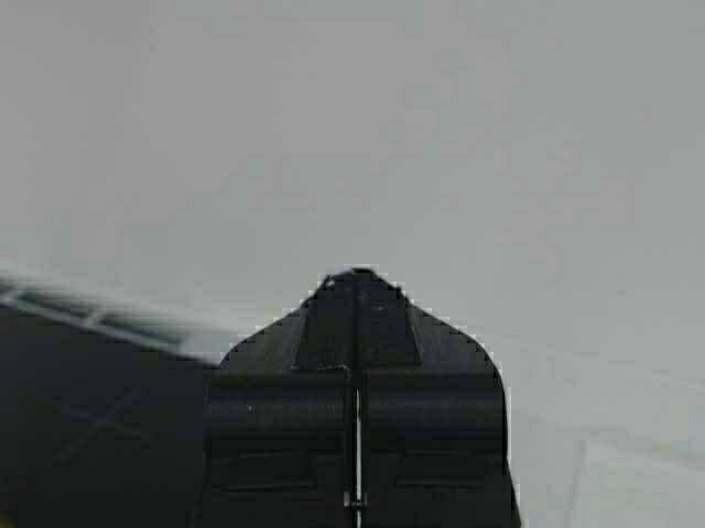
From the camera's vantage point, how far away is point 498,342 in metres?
0.681

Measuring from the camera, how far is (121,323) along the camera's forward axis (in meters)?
0.883

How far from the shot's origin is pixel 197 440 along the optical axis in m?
0.704

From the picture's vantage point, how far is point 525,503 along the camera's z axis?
65.4cm

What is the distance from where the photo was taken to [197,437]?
70.9 cm
